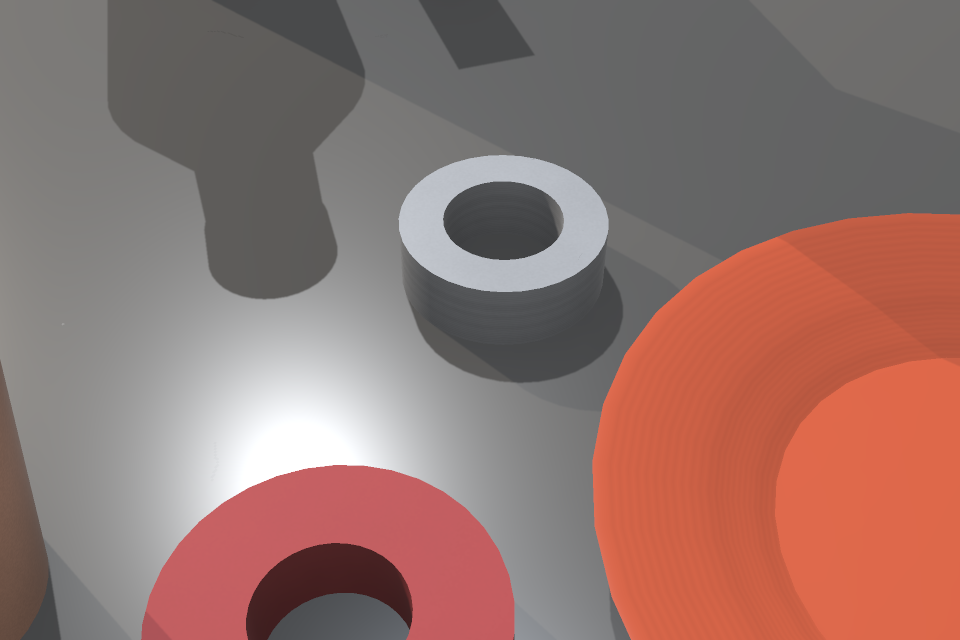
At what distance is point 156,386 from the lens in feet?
0.935

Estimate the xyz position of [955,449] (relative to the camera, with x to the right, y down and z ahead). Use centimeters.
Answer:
(11.1, 3.0, 26.6)

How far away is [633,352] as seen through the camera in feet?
0.888

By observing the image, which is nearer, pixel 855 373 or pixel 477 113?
pixel 855 373

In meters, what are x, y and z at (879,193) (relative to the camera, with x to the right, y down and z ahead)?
(0.119, -0.038, 0.338)

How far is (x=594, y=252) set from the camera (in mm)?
292

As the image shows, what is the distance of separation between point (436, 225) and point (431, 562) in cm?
10.3

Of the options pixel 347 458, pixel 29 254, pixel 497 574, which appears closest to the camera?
pixel 497 574

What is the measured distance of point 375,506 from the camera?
0.237m

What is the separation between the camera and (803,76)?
1.253 feet

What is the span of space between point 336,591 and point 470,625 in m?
0.039

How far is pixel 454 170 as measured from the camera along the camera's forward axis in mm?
315

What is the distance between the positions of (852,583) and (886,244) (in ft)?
0.329

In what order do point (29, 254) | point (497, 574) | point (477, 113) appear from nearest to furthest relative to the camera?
point (497, 574) → point (29, 254) → point (477, 113)

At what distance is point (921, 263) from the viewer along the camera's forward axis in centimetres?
29.8

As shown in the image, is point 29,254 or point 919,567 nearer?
point 919,567

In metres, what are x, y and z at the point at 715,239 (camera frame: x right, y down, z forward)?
(0.067, -0.023, 0.324)

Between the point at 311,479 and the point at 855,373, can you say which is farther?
the point at 855,373

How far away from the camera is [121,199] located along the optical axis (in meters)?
0.336

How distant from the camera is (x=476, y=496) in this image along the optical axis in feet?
0.858

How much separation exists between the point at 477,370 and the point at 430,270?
2.8 cm

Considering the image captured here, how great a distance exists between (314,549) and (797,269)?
145 mm
